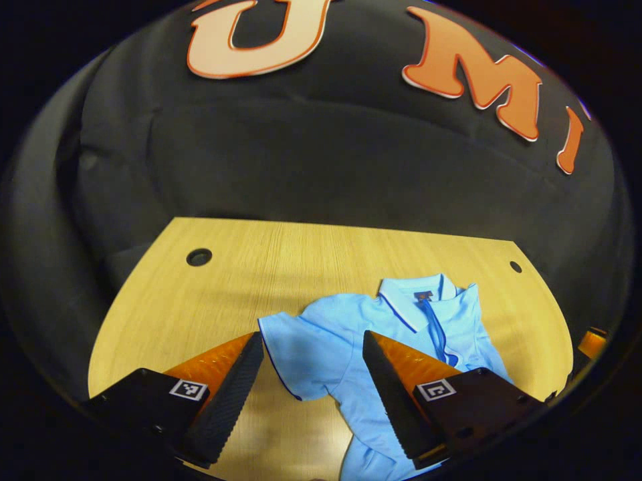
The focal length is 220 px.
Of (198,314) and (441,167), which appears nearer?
(198,314)

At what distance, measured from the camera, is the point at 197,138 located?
0.331 meters

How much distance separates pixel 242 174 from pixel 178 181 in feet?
0.566

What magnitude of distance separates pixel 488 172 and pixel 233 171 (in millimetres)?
559

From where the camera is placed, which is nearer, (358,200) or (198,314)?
(198,314)

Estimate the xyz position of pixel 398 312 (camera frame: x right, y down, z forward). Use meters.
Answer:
(0.121, 0.125, 0.297)

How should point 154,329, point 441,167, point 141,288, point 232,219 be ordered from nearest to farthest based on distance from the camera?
point 154,329
point 141,288
point 441,167
point 232,219

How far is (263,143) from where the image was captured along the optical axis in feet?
1.151

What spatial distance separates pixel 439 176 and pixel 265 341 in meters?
0.469

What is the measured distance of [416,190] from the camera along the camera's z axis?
0.424 meters

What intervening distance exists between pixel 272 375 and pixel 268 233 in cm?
33.5

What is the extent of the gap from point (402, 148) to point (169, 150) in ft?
1.586

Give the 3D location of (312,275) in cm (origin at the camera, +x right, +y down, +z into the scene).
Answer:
(-1.5, 7.0, 37.3)

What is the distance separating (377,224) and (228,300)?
38.7 cm

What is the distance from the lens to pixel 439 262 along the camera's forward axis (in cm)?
43.3

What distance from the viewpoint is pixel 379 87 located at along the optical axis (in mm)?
258

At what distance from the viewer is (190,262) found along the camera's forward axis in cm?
35.3

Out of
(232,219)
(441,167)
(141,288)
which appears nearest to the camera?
(141,288)

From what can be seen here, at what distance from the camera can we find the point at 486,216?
1.538 ft

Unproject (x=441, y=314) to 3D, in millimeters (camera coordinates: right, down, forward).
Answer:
(195, 133, 287)

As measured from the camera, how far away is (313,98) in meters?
0.283

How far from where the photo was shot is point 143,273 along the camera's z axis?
0.994ft

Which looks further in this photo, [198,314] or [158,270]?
[158,270]
